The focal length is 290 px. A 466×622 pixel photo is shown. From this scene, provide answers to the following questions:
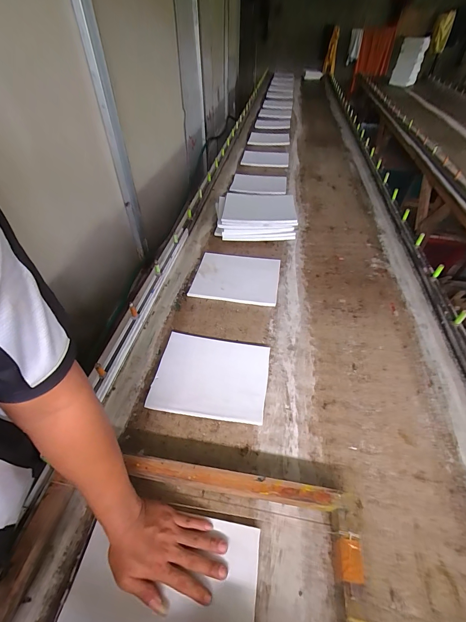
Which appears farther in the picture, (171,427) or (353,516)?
(171,427)

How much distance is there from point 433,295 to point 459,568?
628mm

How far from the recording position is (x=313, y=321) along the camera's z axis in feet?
2.61

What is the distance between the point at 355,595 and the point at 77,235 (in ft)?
4.63

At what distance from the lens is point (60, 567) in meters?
0.44

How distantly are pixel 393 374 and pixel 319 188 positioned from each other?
3.208 ft

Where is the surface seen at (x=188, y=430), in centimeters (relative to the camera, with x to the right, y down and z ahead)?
(-9.3, 24.9, 59.6)

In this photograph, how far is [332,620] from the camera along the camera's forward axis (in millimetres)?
409

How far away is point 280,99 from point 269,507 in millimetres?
2245

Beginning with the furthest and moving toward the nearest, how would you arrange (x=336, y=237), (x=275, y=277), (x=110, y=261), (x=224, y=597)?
1. (x=110, y=261)
2. (x=336, y=237)
3. (x=275, y=277)
4. (x=224, y=597)

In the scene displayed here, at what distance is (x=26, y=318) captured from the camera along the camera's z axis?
0.27m

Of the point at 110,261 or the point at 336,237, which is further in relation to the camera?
the point at 110,261

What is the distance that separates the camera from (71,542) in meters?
0.47

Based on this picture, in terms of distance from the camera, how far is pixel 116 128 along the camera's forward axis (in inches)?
42.64

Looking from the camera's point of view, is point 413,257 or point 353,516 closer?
point 353,516

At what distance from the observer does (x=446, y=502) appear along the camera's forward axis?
501 millimetres

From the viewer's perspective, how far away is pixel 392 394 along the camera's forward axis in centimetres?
64.3

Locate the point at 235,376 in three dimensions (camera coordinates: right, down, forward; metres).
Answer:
(0.005, 0.155, 0.671)

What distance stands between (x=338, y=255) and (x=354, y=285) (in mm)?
153

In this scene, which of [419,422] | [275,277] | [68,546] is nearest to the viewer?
[68,546]

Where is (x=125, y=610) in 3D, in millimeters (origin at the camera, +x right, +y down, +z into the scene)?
(-153, 426, 407)

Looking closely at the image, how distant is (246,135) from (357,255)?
4.083 feet

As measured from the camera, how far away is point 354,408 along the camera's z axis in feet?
2.05
